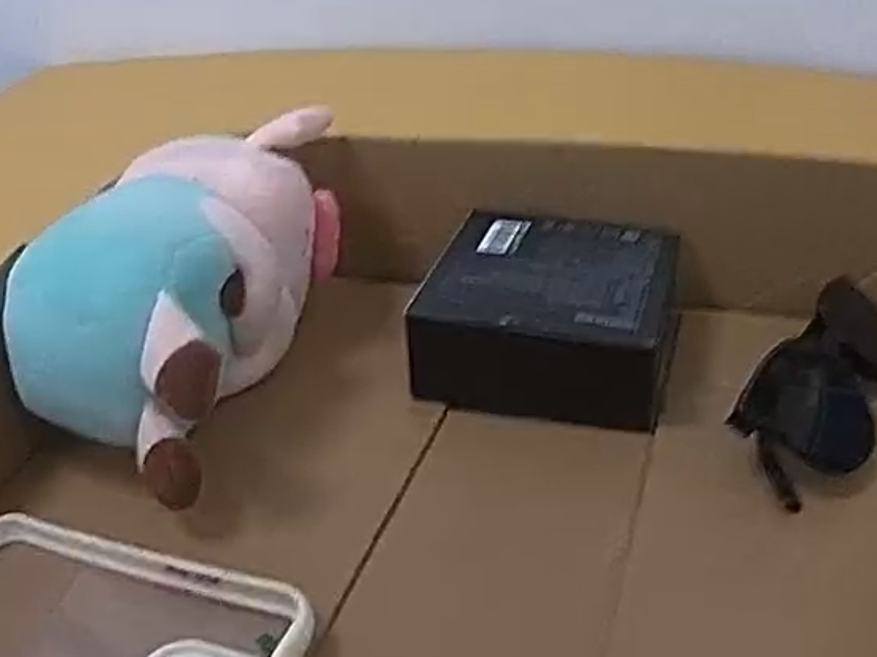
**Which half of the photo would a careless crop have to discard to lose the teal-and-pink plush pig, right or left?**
left

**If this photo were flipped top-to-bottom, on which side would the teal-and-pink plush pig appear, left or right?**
left

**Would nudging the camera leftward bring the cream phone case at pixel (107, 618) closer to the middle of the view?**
yes

